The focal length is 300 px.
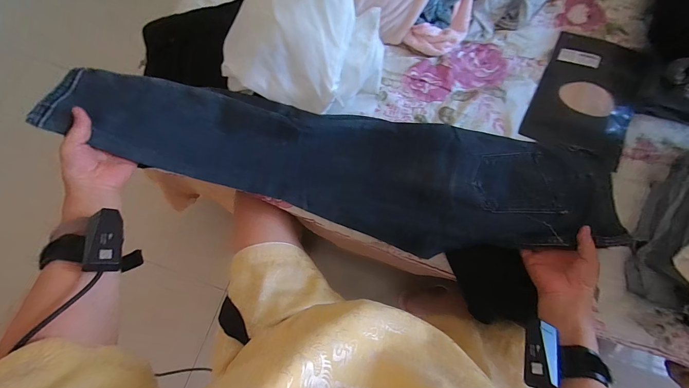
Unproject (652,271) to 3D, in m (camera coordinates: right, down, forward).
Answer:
(0.469, 0.118, 0.454)

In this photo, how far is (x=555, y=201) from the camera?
46.2 cm

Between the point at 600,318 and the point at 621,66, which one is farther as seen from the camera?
the point at 621,66

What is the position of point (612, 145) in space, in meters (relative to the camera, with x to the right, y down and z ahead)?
(0.474, -0.085, 0.527)

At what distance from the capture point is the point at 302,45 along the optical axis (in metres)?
0.443

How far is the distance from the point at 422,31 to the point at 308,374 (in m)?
0.596

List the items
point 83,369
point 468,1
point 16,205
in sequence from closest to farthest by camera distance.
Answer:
point 83,369
point 468,1
point 16,205

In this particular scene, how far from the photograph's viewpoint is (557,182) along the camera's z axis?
0.477 m

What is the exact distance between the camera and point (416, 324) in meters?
0.329

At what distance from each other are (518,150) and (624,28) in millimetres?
420

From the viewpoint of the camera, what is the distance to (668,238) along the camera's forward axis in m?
0.458

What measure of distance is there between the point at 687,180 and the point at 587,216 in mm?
230

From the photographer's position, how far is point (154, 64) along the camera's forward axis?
0.572m

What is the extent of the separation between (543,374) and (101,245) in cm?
49.8

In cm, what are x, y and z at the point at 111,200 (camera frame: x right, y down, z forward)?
(-31.6, 0.9, 40.5)

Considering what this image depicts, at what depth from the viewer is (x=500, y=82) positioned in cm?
58.5

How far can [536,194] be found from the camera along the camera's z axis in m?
0.473

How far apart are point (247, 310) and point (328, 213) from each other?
0.660 ft

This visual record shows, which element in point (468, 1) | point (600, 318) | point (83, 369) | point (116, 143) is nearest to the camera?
point (83, 369)

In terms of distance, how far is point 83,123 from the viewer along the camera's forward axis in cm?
40.1

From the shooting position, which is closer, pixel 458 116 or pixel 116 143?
pixel 116 143

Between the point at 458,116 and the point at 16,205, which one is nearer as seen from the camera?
the point at 458,116

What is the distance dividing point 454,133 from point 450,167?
63 mm
